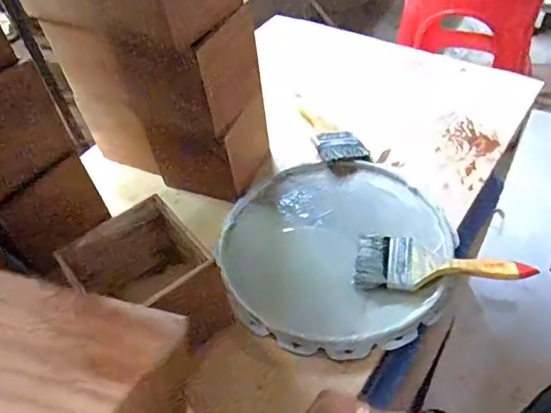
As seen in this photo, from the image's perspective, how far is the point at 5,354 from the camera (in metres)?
0.207

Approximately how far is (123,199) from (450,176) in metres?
0.481

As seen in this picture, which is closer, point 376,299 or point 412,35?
point 376,299

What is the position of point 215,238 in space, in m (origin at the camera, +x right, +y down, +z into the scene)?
(-0.083, 0.044, 0.663)

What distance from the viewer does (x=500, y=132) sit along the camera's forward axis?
73.0 cm

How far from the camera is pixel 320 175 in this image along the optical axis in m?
0.709

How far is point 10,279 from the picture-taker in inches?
10.12

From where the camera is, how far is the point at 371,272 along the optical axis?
57.5 centimetres

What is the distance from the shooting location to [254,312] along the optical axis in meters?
0.563

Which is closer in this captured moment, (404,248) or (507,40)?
(404,248)

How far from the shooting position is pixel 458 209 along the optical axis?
641mm

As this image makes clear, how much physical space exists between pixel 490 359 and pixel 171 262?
583 millimetres

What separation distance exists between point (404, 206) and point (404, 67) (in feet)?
1.153

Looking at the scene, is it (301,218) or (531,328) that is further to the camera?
(531,328)

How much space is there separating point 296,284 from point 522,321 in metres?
0.526

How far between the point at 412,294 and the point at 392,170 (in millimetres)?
211

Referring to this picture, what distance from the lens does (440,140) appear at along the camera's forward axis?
29.49 inches

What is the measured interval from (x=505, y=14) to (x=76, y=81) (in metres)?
0.955

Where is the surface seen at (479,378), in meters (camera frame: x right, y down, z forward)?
(0.337, 0.285, 0.793)

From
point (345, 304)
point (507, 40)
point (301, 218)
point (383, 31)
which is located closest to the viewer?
point (345, 304)

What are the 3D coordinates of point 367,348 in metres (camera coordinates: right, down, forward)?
(0.103, 0.158, 0.535)

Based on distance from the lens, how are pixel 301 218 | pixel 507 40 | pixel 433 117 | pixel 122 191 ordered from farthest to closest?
pixel 507 40
pixel 433 117
pixel 122 191
pixel 301 218

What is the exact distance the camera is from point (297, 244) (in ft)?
2.060
